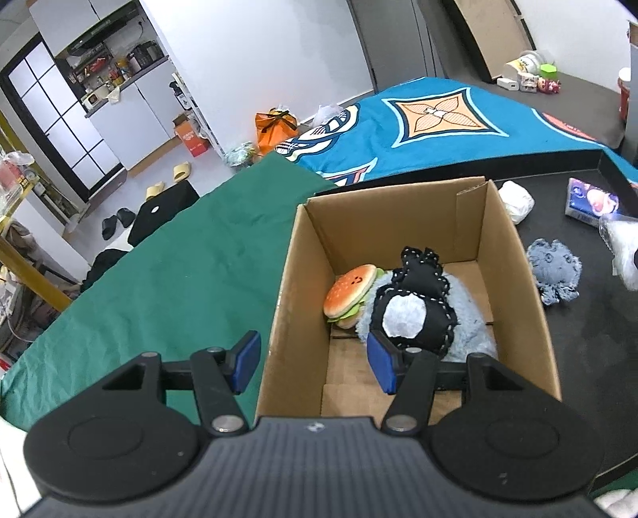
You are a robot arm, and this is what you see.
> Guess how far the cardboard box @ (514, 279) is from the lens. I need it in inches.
6.2 in
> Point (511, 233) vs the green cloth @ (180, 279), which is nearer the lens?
point (511, 233)
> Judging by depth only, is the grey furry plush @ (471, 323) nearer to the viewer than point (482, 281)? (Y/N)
Y
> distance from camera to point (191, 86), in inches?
46.1 in
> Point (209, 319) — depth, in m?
0.338 m
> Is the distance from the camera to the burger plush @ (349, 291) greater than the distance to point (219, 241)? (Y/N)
N
